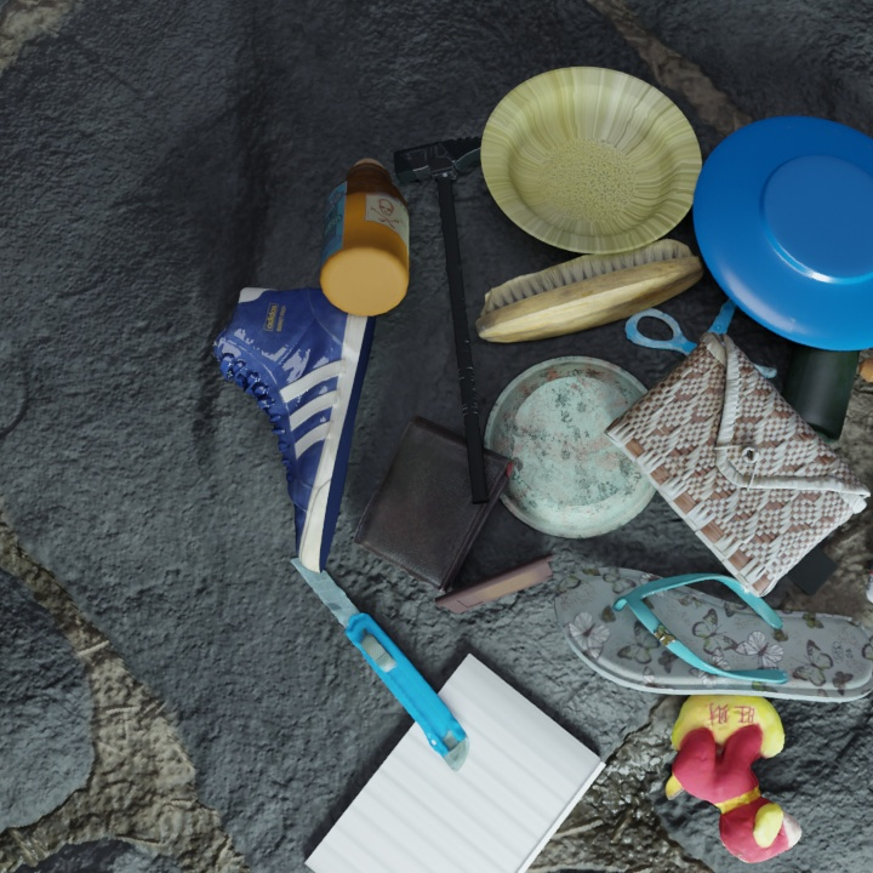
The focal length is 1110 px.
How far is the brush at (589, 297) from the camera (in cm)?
93.0
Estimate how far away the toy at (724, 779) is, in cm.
88.0
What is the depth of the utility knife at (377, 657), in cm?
90.8
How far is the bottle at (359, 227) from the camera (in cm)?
90.6
